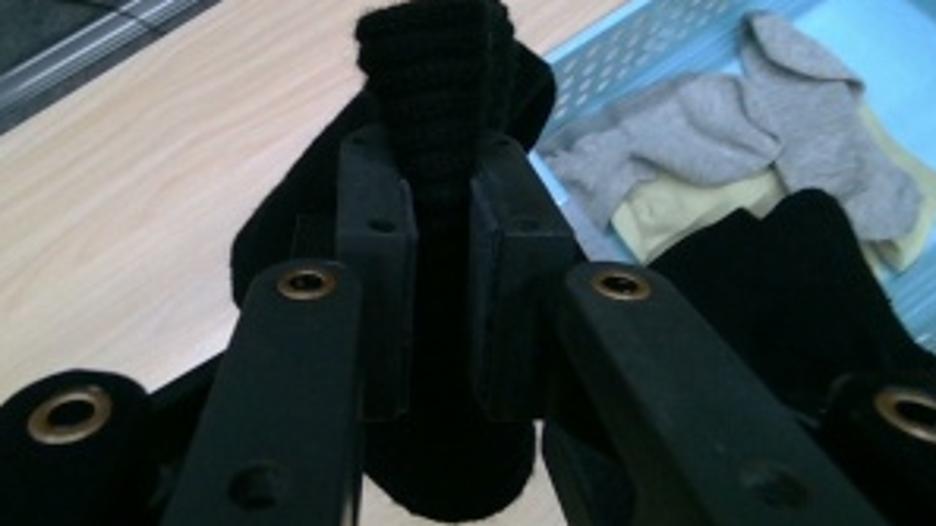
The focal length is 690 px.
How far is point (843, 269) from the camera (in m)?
0.308
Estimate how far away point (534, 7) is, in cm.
44.9
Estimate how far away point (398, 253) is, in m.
0.084
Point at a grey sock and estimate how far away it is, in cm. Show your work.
Position in the image: (802, 89)
Opposite edges: (757, 14), (879, 238)
Size in the image = √((879 - 757)² + (238 - 14)²) = 255 px
True size ≈ 14.3 cm
Depth = focal length × true size / size in the image = 690 × 14.3 / 255 = 38.7 cm
